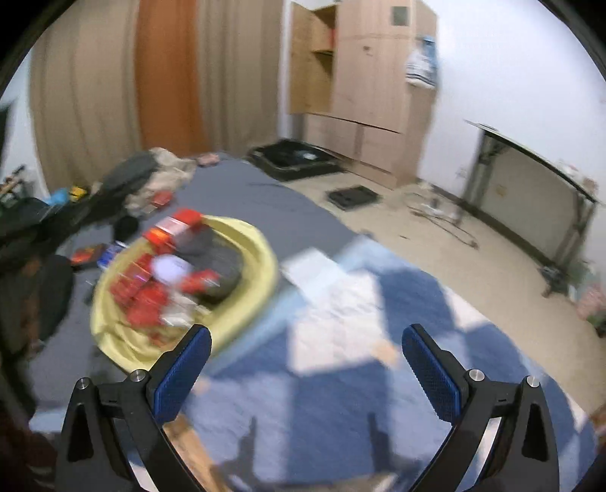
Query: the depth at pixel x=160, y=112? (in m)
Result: Around 1.291 metres
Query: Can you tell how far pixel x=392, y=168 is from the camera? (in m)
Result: Around 1.653 metres
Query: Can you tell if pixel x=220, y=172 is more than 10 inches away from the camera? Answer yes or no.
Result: Yes
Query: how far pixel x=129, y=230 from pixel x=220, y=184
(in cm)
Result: Around 25.9 centimetres
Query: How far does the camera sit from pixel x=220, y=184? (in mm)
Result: Around 559 millimetres
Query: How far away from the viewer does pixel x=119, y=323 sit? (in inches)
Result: Around 9.1 inches
